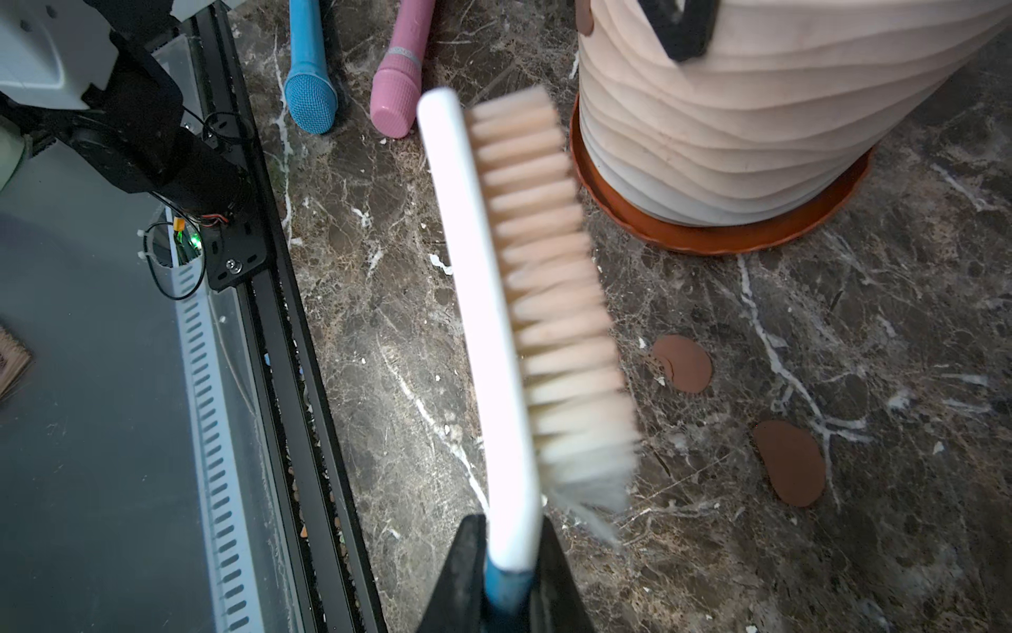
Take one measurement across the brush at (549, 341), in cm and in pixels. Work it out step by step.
Physical size ≈ 3.0 cm
Edges: (467, 353), (608, 333)
Size in the image = sqrt((608 - 467)^2 + (353 - 333)^2) = 142 px
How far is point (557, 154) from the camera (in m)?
0.08
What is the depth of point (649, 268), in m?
0.28
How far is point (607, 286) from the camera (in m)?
0.28
